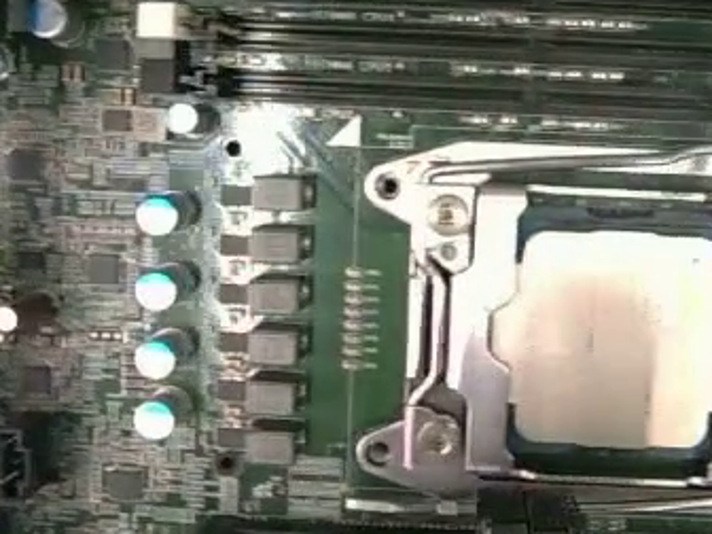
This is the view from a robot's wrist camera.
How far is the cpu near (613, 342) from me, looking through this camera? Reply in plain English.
16.4 cm or so.
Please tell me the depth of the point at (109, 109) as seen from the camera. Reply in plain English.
18.0 cm.
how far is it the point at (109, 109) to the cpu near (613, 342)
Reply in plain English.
approx 11.4 cm
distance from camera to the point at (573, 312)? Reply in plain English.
Estimated at 16.5 cm.
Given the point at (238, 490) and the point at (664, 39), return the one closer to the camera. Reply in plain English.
Should be the point at (664, 39).
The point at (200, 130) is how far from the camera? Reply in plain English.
Approximately 17.5 cm.
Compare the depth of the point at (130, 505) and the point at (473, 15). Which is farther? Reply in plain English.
The farther one is the point at (130, 505).
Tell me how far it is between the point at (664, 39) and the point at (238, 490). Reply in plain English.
They're about 13.1 cm apart.
